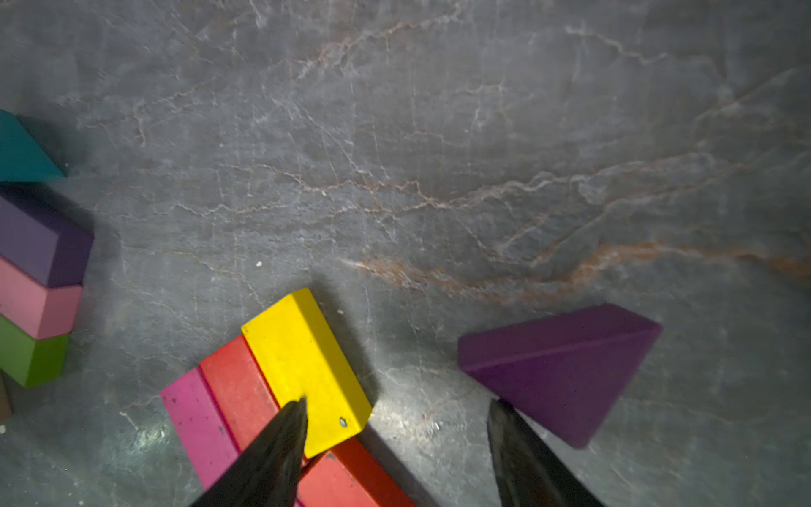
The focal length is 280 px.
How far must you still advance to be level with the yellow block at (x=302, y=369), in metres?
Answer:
0.024 m
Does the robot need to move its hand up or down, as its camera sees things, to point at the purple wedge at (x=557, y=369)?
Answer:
Up
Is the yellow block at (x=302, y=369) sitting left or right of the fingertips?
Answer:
Left
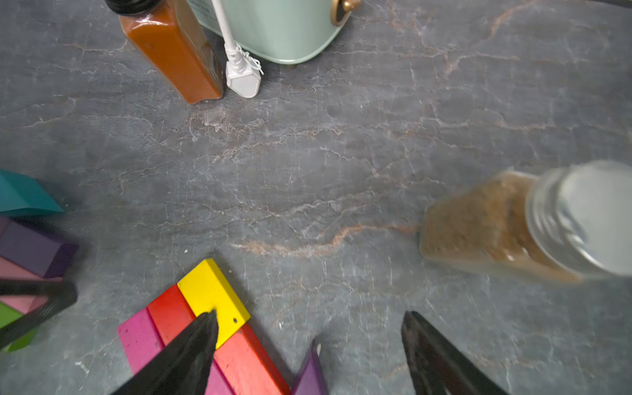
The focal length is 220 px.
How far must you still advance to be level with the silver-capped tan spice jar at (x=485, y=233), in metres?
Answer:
0.034 m
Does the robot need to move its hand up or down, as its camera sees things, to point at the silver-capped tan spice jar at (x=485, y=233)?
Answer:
Up
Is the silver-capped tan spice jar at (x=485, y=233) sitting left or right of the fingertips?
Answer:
Right
